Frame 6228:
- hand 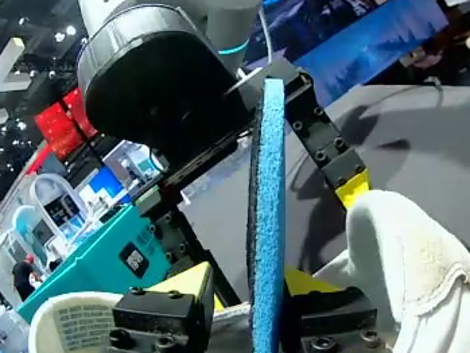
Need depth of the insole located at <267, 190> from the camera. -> 7.5 centimeters
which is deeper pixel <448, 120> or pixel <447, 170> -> pixel <448, 120>
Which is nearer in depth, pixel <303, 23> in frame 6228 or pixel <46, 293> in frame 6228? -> pixel <46, 293> in frame 6228
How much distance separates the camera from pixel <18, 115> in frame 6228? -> 518.5 centimeters
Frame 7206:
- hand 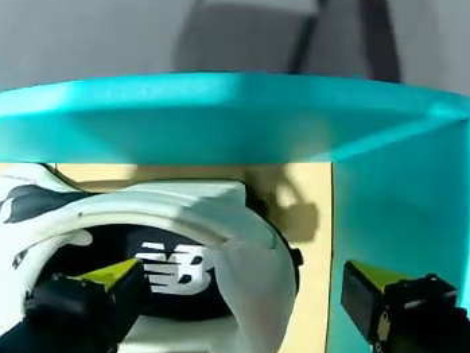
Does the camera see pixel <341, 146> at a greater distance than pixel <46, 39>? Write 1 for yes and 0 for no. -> 0
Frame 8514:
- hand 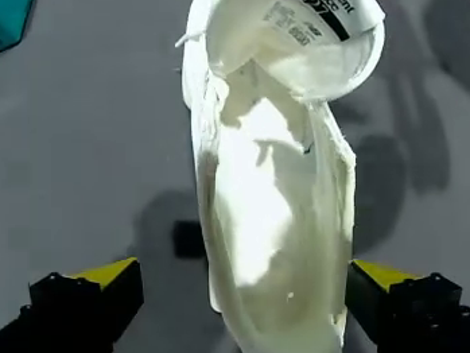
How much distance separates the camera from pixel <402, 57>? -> 23.7 centimeters
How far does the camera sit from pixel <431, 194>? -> 22.6 centimeters
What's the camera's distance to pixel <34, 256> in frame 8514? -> 22.0 centimeters
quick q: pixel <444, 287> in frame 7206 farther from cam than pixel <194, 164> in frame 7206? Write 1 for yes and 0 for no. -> 0
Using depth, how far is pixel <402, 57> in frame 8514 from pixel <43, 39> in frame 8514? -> 38.6 centimeters
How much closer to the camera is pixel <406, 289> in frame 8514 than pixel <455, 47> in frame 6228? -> 230.8 centimeters
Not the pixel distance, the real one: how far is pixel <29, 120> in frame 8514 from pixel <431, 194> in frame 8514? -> 40.4 centimeters
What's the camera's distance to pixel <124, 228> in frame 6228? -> 49.3 centimeters
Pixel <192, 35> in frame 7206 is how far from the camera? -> 20.4 centimeters
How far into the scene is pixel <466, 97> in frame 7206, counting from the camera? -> 7.1 centimeters
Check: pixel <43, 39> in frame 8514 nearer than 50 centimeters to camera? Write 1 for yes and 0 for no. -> 1
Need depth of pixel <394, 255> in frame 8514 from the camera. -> 22.2 centimeters
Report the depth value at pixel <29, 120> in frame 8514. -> 23.0 centimeters
